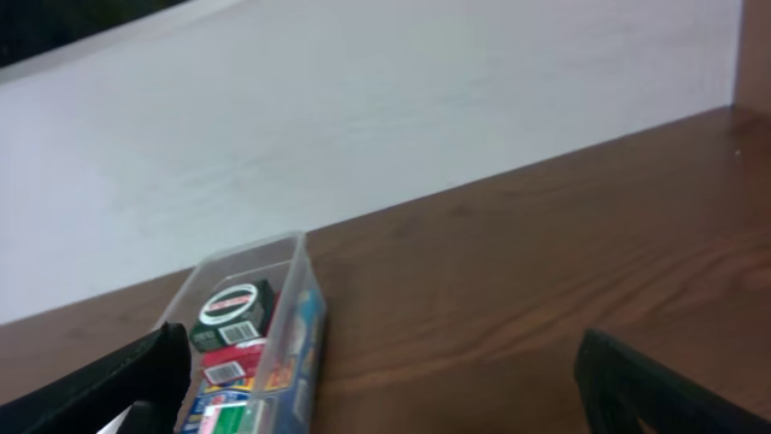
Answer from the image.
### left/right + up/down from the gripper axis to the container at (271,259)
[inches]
4.9 inches to the left, 6.0 inches down.

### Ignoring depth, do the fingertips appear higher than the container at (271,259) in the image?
No.

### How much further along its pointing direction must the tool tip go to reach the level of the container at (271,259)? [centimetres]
About 30.1 centimetres.

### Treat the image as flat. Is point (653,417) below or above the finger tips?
Below.

